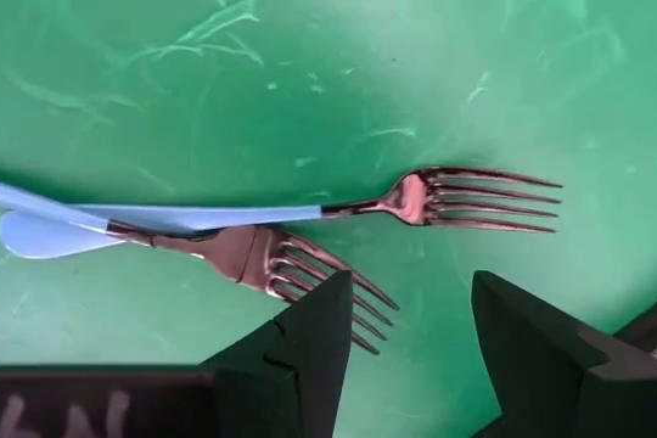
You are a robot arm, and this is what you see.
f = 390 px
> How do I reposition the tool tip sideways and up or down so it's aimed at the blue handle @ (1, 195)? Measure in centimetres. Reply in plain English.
The move is 12.7 centimetres left and 2.1 centimetres up.
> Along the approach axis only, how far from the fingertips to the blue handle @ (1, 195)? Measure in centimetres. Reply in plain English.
Estimated 2.0 centimetres.
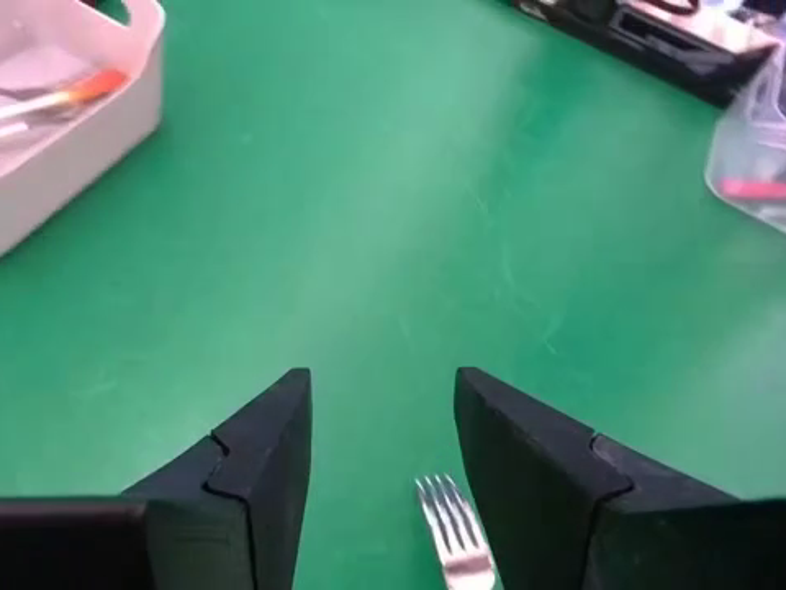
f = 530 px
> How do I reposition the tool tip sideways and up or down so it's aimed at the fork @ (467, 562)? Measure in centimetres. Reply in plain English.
The move is 5.6 centimetres right and 16.1 centimetres down.
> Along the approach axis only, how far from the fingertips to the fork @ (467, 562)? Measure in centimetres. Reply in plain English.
Estimated 10.9 centimetres.
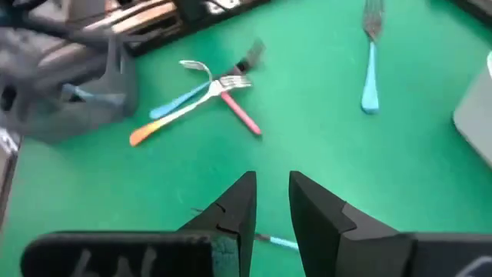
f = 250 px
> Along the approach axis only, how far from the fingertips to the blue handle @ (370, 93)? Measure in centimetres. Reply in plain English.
Estimated 23.7 centimetres.
